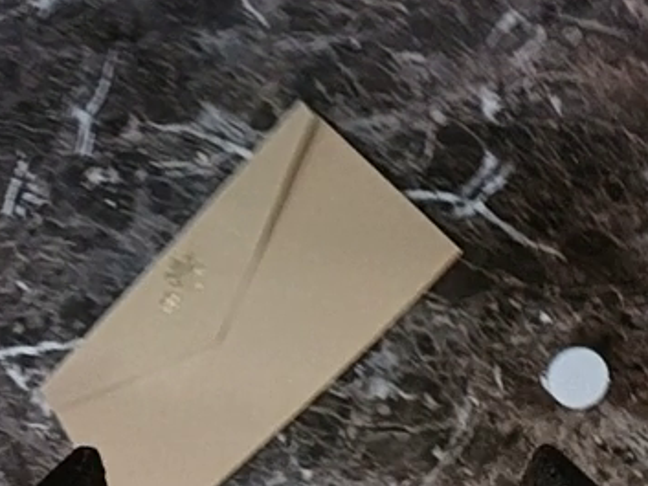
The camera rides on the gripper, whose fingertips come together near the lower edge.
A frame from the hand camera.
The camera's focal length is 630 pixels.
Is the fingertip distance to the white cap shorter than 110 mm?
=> No.
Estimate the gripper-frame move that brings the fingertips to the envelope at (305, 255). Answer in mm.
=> Left: 4 mm, down: 85 mm, forward: 196 mm.
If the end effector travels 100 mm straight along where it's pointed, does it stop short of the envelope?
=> Yes.
